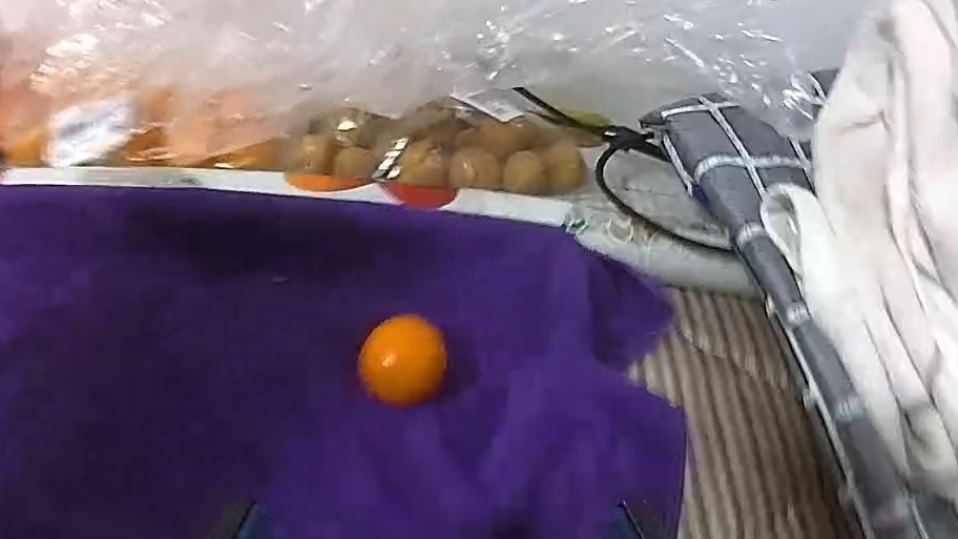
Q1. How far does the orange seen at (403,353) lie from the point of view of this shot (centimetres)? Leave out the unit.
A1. 22.9

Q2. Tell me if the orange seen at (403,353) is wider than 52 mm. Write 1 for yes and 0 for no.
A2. 0

